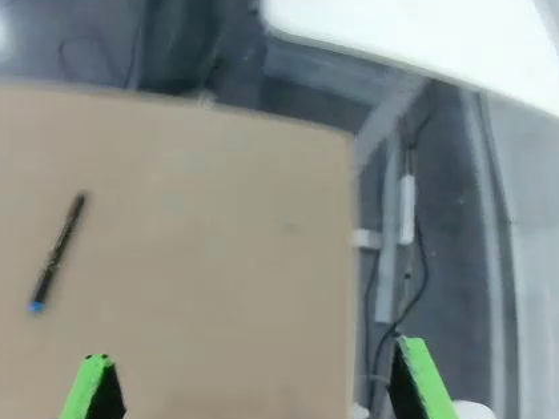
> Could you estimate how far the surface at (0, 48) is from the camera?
around 5.1 feet
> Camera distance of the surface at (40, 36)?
around 5.3 feet
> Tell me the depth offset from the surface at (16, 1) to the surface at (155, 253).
around -3.9 feet
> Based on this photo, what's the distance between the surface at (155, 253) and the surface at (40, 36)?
around 5.1 feet
